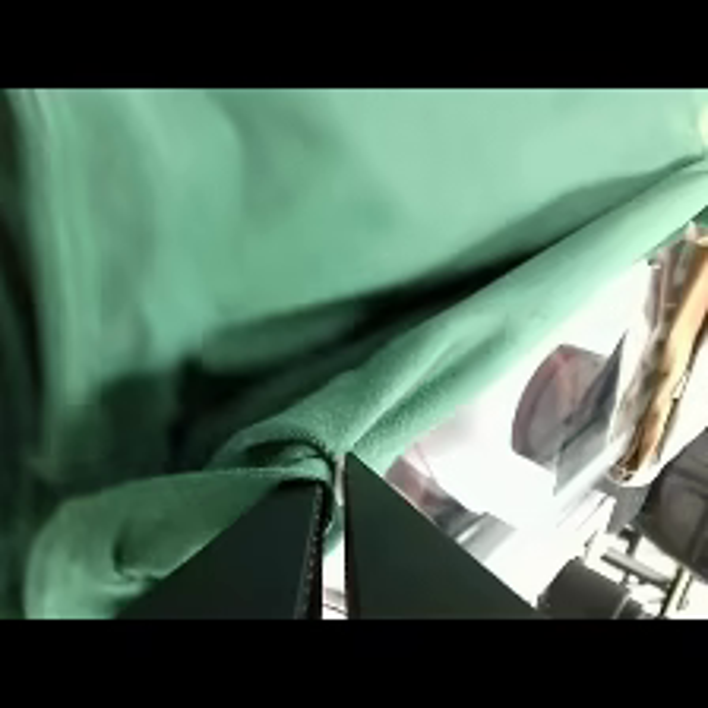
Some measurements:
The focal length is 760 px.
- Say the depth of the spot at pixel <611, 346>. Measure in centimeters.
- 73.3cm.
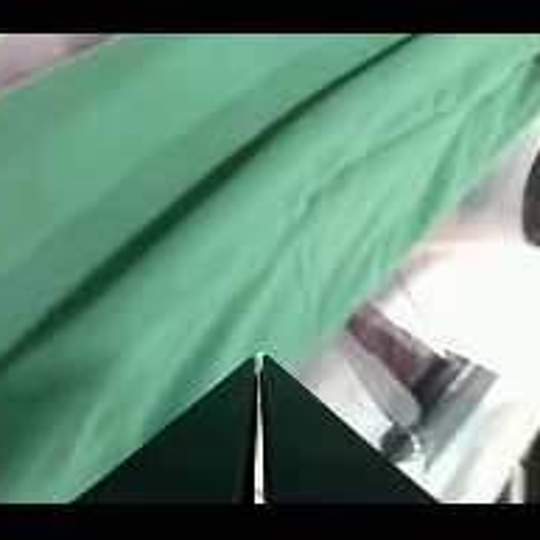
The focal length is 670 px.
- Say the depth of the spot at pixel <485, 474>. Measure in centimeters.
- 64.9cm.
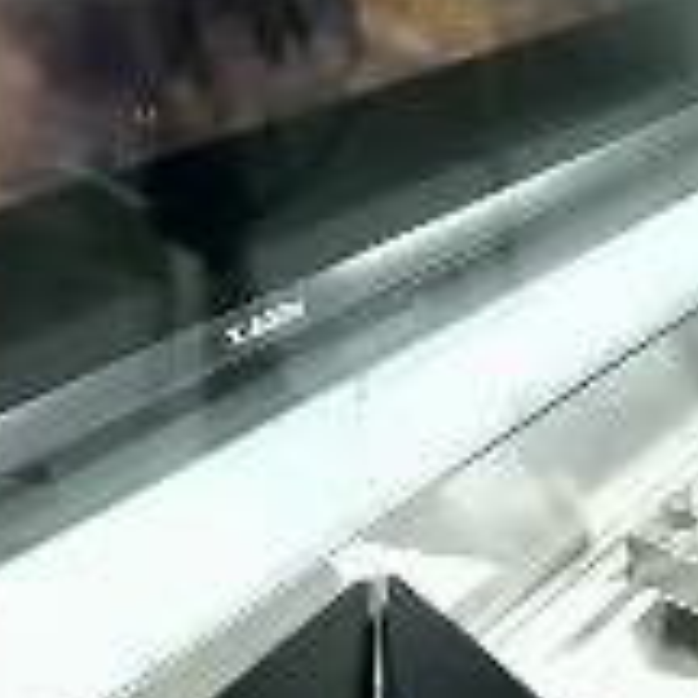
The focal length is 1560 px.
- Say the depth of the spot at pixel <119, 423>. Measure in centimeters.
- 35.1cm.
